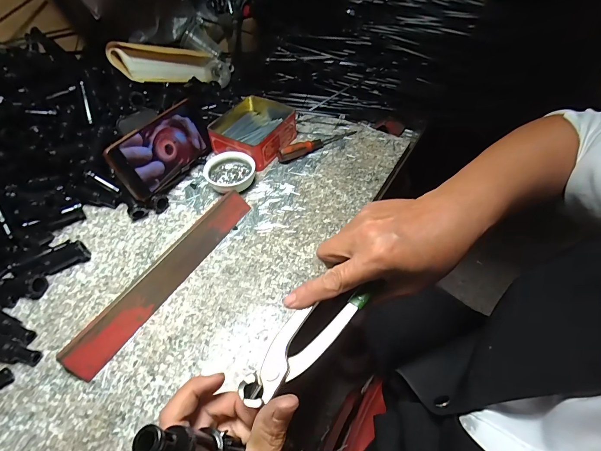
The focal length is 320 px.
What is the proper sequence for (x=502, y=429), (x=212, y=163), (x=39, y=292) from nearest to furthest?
(x=502, y=429) < (x=39, y=292) < (x=212, y=163)

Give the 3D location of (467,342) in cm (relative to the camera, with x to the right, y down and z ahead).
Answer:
(15.1, 10.5, 28.5)

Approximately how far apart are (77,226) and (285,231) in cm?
28.5

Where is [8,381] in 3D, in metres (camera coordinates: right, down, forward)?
(-0.278, 0.148, 0.301)

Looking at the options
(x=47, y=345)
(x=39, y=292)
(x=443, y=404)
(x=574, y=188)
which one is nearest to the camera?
(x=443, y=404)

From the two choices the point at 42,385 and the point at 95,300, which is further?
the point at 95,300

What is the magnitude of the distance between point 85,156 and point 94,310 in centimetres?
22.4

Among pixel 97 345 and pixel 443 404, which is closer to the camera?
pixel 443 404

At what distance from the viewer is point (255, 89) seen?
24.96 inches

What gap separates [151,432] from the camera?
14.1 centimetres

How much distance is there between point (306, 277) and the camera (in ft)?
1.221

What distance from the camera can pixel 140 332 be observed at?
33.2cm

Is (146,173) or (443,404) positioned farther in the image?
(146,173)

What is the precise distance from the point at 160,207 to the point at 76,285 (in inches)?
5.33

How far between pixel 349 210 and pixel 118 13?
1.721 feet

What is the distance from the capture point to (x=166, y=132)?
1.487ft

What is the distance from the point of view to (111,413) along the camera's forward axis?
0.285 m

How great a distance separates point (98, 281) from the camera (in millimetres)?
374

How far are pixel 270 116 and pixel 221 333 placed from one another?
1.281 feet

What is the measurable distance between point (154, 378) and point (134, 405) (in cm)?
2.5

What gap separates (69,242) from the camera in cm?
39.9

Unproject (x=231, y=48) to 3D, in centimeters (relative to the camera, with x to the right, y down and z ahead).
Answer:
(-15.1, -38.9, 69.7)

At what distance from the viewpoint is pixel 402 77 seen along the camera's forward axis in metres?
0.577
